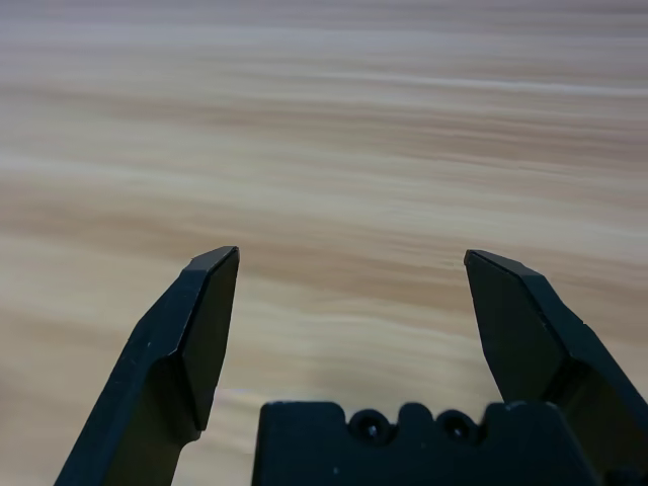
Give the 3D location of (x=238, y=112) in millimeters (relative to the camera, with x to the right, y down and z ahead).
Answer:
(-86, -140, 425)

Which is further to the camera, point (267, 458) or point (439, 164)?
point (439, 164)

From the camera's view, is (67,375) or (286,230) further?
(286,230)

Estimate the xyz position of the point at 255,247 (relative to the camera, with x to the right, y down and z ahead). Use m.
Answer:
(-0.048, 0.003, 0.304)

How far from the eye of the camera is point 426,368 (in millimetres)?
220

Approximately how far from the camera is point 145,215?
347 mm

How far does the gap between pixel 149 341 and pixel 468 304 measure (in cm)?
20.6

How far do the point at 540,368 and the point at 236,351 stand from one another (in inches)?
7.41

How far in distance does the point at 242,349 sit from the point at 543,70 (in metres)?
0.393

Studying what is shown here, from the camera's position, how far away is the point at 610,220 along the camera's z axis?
0.884ft

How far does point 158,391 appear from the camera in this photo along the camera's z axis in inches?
3.07

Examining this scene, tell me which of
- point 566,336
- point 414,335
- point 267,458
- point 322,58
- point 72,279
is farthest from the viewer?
point 322,58

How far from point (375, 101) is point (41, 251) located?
33.3 centimetres

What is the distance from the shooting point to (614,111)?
13.75 inches

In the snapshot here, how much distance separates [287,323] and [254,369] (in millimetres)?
35

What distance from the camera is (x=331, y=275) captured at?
0.275m

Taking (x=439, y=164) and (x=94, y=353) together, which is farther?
(x=439, y=164)

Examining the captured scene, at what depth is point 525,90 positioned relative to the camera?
1.242ft

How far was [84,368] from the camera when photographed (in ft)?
0.814

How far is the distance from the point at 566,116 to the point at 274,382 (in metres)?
0.334

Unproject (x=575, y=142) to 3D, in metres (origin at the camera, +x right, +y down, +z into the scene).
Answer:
(0.214, -0.084, 0.329)

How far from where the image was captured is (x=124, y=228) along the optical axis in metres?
0.340

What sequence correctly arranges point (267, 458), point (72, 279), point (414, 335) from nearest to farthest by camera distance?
point (267, 458)
point (414, 335)
point (72, 279)
